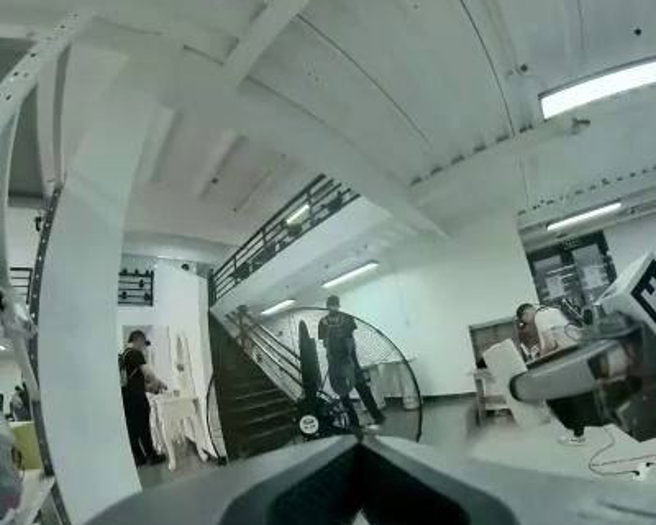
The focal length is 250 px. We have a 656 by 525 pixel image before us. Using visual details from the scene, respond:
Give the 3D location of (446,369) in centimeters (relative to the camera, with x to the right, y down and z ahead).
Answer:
(165.2, 146.0, 296.5)

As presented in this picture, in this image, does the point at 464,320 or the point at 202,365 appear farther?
the point at 464,320

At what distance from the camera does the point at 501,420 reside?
2141 mm

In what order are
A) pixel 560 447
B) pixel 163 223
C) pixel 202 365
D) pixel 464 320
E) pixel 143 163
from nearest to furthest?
1. pixel 560 447
2. pixel 202 365
3. pixel 464 320
4. pixel 143 163
5. pixel 163 223

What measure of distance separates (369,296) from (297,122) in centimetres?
297.2

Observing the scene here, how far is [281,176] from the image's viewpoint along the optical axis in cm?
619.2

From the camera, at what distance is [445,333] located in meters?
3.098

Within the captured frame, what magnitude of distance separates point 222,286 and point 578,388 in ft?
20.866

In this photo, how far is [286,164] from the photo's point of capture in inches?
230.35

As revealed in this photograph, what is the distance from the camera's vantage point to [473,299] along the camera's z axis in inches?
116.03

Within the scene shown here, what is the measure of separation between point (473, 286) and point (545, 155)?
1.824m

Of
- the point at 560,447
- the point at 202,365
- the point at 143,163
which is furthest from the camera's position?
the point at 143,163

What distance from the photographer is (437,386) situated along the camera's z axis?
300.3 cm

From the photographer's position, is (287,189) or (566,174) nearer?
(566,174)

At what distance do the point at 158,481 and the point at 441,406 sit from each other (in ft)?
11.703

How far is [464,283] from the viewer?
3064mm

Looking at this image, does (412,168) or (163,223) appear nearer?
(412,168)

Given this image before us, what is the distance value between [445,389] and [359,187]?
9.415ft

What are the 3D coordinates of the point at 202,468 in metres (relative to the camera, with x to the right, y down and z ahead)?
(-1.370, 2.020, 1.880)

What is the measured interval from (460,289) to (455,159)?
173.4cm

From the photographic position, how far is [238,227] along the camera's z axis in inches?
271.86

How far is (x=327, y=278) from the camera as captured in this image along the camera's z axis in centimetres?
443.0

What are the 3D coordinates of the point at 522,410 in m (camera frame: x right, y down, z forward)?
(0.176, 0.128, 0.157)
